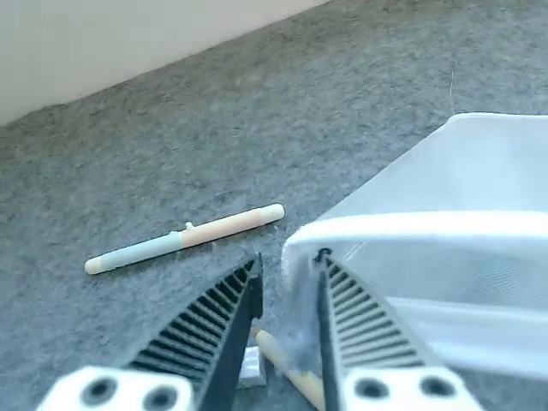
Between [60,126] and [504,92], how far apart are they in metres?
0.41

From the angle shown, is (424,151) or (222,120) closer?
(424,151)

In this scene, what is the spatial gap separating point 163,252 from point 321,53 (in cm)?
25.3

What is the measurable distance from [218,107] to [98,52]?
0.16 meters

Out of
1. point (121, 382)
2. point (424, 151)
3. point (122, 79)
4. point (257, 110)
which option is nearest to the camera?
point (121, 382)

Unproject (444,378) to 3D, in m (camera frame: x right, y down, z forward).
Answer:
(0.033, 0.033, 0.075)

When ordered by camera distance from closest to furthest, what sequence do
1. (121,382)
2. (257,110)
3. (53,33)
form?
1. (121,382)
2. (257,110)
3. (53,33)

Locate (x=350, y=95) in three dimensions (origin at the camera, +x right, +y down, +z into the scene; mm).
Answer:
(67, -97, 336)

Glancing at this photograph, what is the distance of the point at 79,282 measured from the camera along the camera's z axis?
270 mm

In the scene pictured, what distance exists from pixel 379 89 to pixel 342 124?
0.169 ft

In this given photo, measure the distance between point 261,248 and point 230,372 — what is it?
157mm

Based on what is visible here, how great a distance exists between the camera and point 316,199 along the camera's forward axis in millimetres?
271

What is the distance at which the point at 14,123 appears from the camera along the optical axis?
42.6cm

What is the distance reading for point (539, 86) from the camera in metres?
0.29

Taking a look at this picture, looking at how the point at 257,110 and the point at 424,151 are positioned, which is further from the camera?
the point at 257,110

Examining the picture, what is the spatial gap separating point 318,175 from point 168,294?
13.4 cm

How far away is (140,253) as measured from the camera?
267mm

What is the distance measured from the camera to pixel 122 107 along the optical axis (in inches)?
15.76

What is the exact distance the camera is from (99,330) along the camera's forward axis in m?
0.24

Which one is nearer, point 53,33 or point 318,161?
point 318,161

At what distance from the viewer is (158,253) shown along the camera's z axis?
0.27 meters

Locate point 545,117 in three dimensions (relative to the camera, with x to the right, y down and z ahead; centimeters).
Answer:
(19.0, -6.2, 27.0)

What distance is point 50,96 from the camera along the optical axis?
0.43 m
